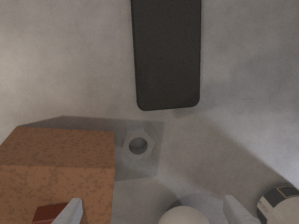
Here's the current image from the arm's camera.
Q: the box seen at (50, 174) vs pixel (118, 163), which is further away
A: pixel (118, 163)
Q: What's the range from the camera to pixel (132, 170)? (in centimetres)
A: 32.8
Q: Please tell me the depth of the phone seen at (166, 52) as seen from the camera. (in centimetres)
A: 28.0
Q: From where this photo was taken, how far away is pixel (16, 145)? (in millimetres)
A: 249
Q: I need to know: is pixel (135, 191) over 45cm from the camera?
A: Nope.
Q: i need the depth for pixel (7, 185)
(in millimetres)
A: 221
